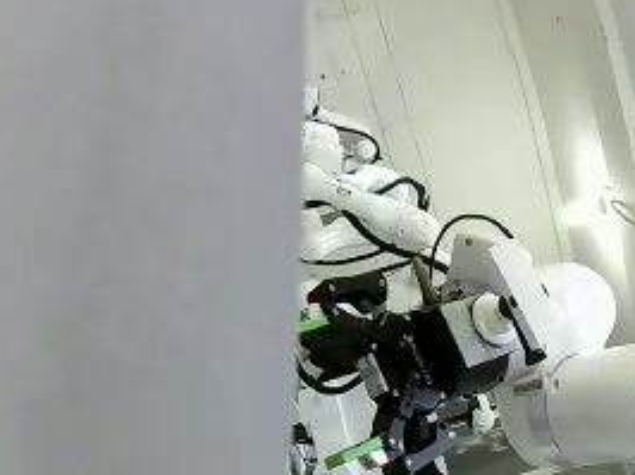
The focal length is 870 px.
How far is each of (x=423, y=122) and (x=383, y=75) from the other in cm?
36.7

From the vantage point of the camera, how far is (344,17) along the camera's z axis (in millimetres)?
4911

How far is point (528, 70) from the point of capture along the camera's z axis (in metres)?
5.049

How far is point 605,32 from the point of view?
13.507 feet

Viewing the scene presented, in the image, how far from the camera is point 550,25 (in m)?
4.707

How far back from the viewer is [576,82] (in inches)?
180.13

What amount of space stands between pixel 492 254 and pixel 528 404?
17.7cm

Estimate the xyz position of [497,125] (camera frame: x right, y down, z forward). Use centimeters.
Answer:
(107.6, -68.5, 507.9)

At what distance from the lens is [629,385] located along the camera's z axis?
2.127 ft

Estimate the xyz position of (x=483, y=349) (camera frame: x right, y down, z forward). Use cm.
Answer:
(12.0, 7.8, 60.9)

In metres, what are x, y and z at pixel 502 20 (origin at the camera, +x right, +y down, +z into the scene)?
(1.104, -1.309, 4.983)

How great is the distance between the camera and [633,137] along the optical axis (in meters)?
4.071

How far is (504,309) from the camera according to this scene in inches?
24.15

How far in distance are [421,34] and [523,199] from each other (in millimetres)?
1159

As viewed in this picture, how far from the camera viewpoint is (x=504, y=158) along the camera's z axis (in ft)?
16.795
